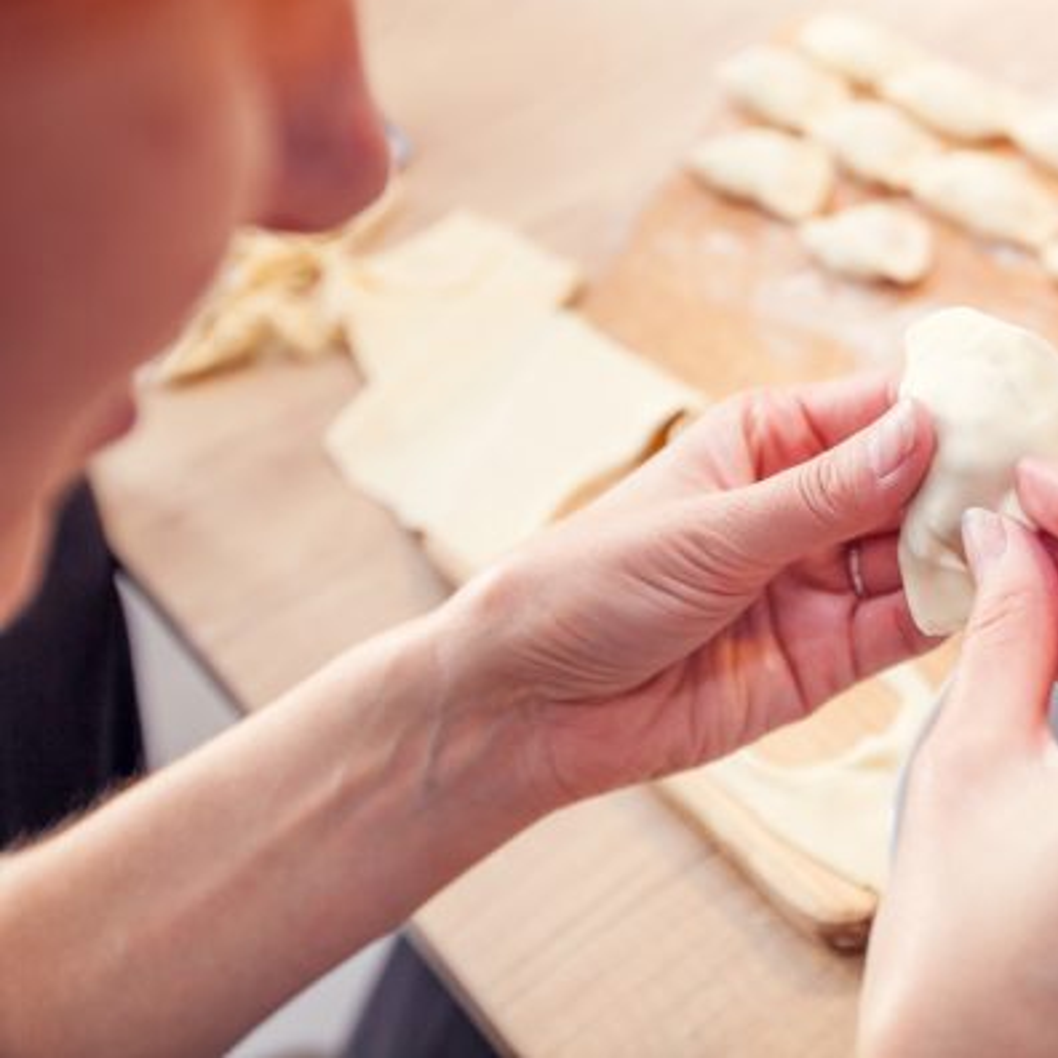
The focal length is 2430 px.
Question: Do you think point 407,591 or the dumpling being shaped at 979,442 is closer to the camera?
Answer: dumpling being shaped at 979,442

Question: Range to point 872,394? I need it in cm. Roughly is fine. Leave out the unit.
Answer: 65

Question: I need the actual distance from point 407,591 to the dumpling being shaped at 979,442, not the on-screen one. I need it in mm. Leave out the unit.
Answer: 206

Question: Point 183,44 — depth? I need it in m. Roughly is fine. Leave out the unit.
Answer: 0.41

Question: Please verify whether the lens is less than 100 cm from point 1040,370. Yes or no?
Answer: yes

